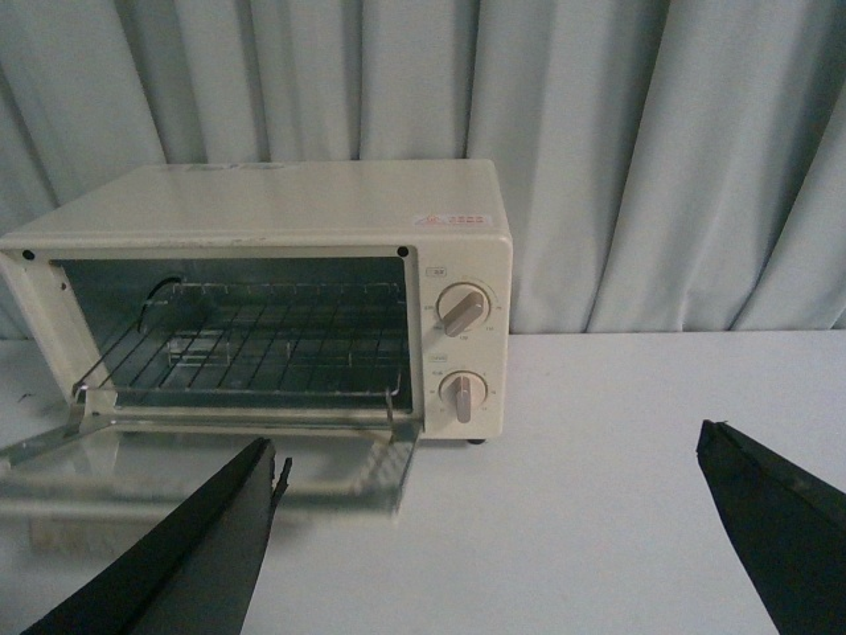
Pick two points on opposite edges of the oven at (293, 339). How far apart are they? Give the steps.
Real span ≈ 33.7 cm
Edge pixels: (39, 345), (507, 334)
Span in pixels = √((507 - 39)² + (345 - 334)²) = 468 px
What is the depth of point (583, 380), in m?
0.52
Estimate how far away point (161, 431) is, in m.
0.42
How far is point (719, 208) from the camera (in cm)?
49.0
